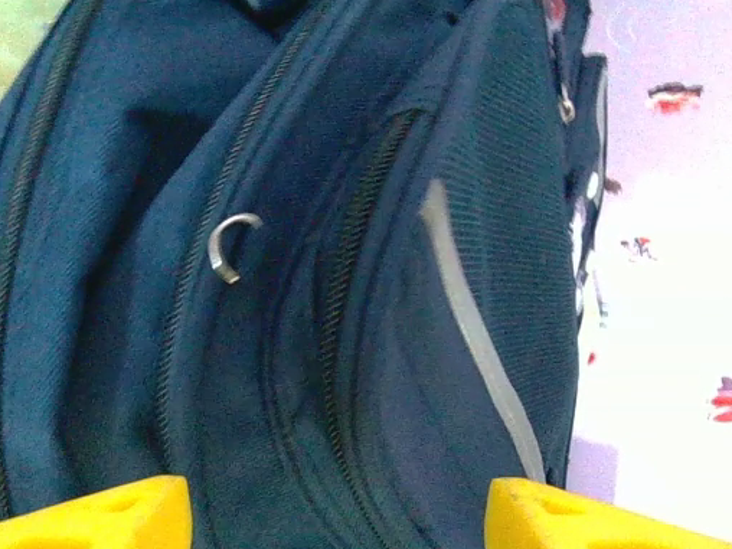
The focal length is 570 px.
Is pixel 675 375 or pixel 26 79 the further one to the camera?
pixel 675 375

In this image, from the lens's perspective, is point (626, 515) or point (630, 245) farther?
point (630, 245)

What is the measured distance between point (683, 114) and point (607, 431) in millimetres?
488

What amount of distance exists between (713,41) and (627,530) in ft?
1.70

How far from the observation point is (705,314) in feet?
2.69

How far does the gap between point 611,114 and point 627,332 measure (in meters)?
0.45

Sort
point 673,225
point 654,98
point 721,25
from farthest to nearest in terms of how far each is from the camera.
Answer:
point 673,225 > point 654,98 > point 721,25

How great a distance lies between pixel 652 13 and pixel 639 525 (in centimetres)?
50.2

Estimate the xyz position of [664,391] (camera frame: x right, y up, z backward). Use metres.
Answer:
(0.433, -0.170, -0.838)

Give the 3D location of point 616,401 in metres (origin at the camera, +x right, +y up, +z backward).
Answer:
(0.373, -0.190, -0.861)

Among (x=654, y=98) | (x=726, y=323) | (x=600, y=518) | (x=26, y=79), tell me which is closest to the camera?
(x=600, y=518)

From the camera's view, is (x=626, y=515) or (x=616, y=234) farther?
(x=616, y=234)

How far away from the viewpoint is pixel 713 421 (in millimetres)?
793

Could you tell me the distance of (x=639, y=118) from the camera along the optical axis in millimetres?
565

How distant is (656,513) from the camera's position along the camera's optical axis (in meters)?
0.76

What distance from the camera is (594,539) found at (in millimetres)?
71

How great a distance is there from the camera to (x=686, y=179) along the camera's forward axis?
2.006 ft

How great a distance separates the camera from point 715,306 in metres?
0.79

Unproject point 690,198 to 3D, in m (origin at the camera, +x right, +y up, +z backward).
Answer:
(0.351, 0.082, -0.634)

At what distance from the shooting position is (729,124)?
1.752 ft

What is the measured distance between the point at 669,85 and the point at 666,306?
1.368 feet

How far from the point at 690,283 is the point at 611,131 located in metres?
0.29

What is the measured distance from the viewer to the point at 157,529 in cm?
7.5
